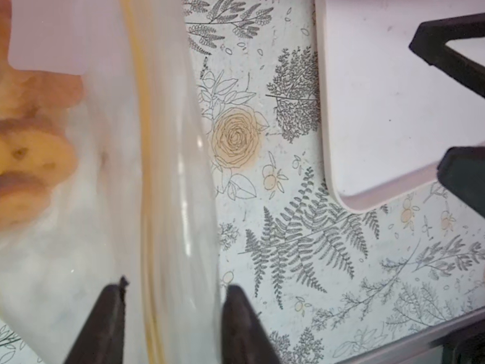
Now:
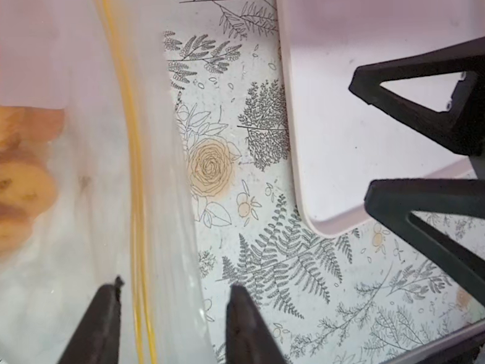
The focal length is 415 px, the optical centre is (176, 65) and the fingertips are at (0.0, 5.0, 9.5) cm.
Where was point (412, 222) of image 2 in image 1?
out of view
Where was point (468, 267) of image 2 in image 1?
out of view
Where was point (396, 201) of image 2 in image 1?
[478, 172]
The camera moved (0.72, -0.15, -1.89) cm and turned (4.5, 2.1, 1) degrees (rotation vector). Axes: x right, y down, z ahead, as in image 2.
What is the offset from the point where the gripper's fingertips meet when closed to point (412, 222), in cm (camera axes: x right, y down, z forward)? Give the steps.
Match in image 1: out of view, so can't triangulate
Depth ≈ 17.2 cm
Right of the camera ≈ 9.8 cm
Down from the camera ≈ 6.1 cm
Offset = (right, down, depth) − fingertips = (9.8, 6.1, 17.2) − (0.0, 5.0, 9.5) = (9.8, 1.1, 7.7) cm
Would the fingertips close on that exact spot? no
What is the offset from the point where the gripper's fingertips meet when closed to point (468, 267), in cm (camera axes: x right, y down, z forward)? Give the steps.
Match in image 1: out of view, so can't triangulate
Depth ≈ 16.6 cm
Right of the camera ≈ 11.8 cm
Down from the camera ≈ 7.6 cm
Offset = (right, down, depth) − fingertips = (11.8, 7.6, 16.6) − (0.0, 5.0, 9.5) = (11.8, 2.6, 7.1) cm
Would the fingertips close on that exact spot? no
